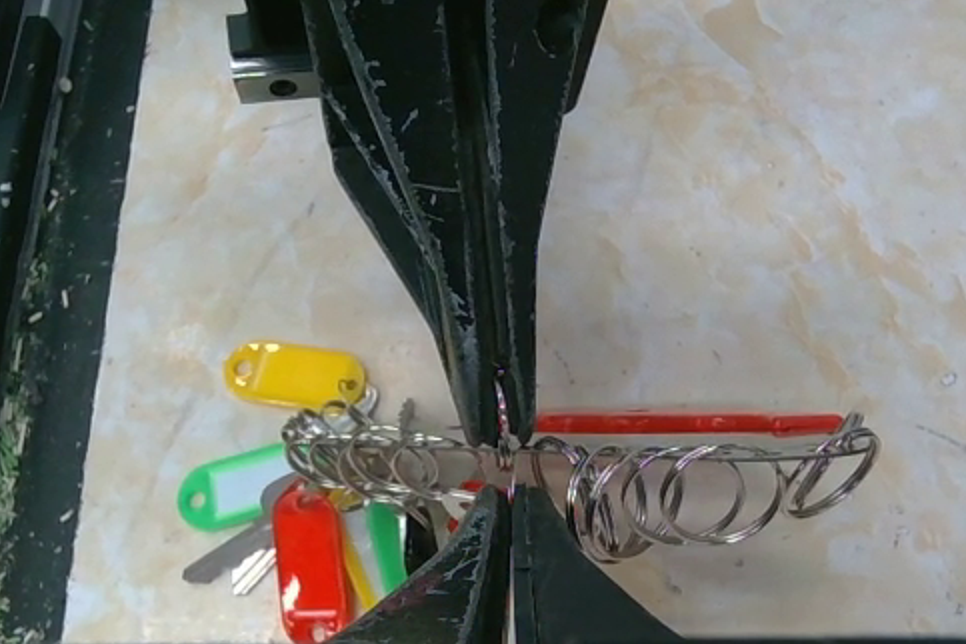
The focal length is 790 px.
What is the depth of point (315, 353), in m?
0.264
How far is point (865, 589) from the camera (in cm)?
24.3
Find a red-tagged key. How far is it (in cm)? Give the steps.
Pixel: (313, 607)
Endpoints: (277, 566), (343, 561)
Size in the image = √((343 - 277)² + (566 - 561)²) = 66 px
Actual size ≈ 2.0 cm
Distance from the camera = focal length · actual size / size in the image = 790 · 2.0 / 66 = 23.9 cm
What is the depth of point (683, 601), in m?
0.241
